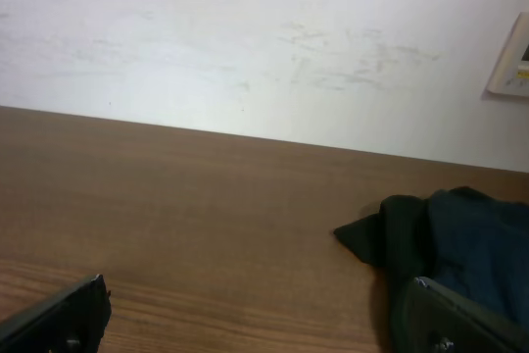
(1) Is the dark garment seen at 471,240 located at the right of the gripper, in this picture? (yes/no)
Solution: Yes
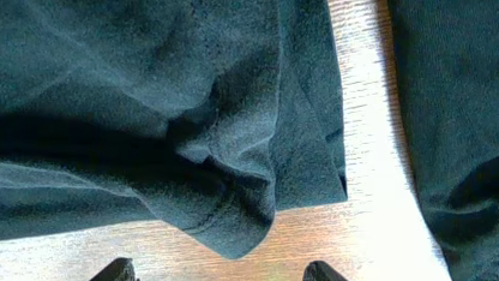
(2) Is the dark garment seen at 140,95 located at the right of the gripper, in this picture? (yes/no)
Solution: No
